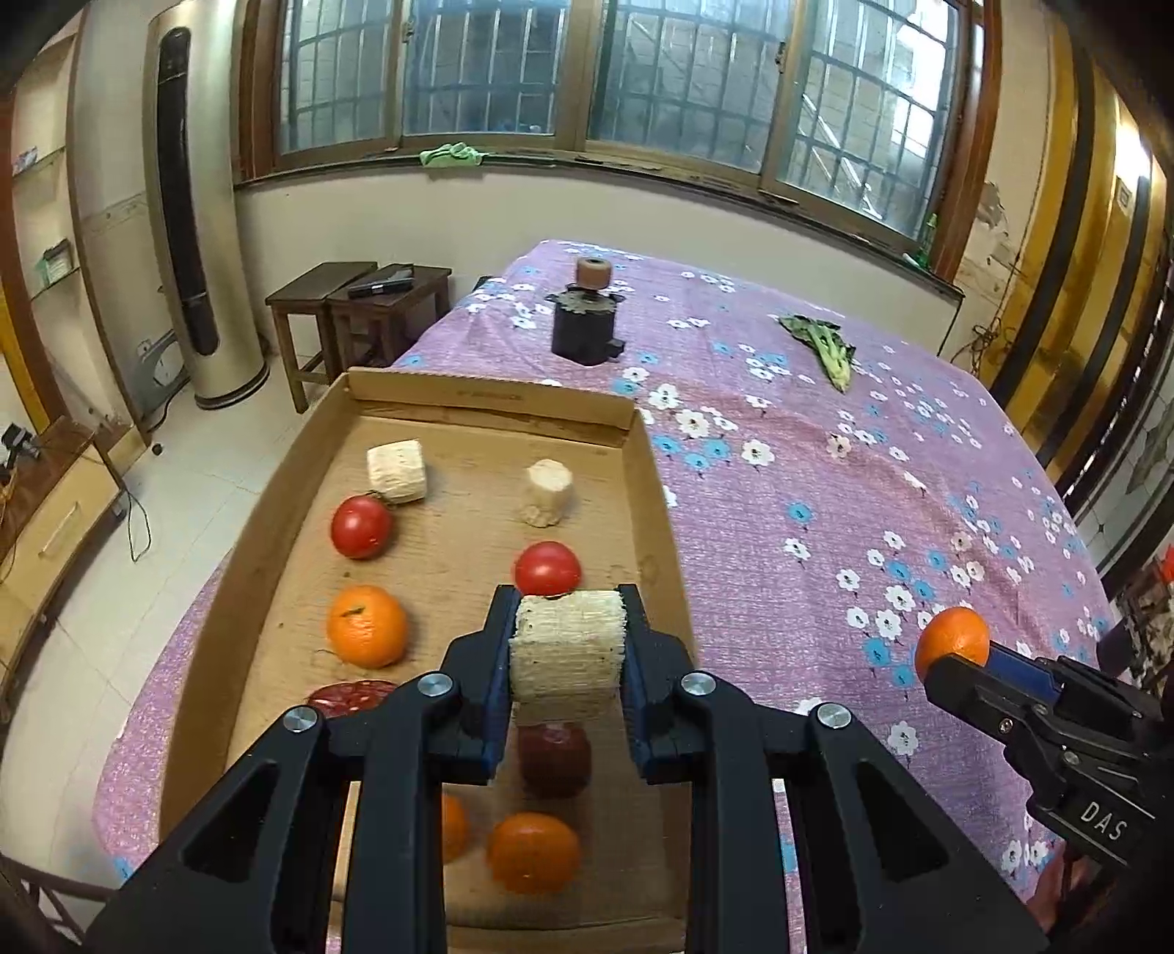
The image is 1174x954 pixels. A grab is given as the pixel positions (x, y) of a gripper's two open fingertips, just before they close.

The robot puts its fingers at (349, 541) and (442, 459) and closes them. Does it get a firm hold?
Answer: No

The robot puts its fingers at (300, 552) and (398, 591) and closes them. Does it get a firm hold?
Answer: No

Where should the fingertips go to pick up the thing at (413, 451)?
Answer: [[322, 556], [440, 476]]

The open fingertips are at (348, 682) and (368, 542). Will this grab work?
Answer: No

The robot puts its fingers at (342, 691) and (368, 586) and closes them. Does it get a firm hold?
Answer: Yes

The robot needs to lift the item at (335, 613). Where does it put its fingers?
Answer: [[314, 662], [428, 614]]

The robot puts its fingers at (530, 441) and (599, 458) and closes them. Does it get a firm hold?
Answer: No

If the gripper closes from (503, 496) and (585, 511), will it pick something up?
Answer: Yes

